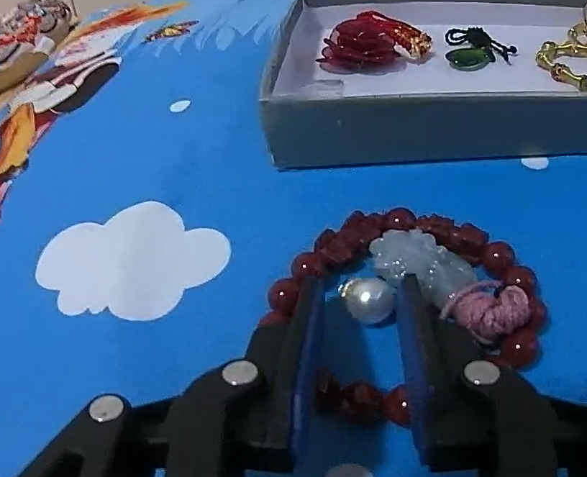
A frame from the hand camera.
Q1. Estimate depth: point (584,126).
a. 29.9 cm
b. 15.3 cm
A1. b. 15.3 cm

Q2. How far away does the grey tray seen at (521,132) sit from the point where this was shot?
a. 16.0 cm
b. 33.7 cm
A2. a. 16.0 cm

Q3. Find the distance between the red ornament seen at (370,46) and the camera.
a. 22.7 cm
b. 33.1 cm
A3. a. 22.7 cm

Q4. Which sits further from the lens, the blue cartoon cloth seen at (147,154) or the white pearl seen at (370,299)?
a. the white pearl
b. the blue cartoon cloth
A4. b. the blue cartoon cloth

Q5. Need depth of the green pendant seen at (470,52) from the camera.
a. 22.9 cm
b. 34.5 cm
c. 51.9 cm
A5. a. 22.9 cm

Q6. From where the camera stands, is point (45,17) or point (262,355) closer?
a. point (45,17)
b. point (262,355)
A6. b. point (262,355)

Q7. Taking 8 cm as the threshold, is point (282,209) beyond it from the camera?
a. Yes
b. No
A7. a. Yes

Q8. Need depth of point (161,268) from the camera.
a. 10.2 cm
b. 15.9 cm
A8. b. 15.9 cm

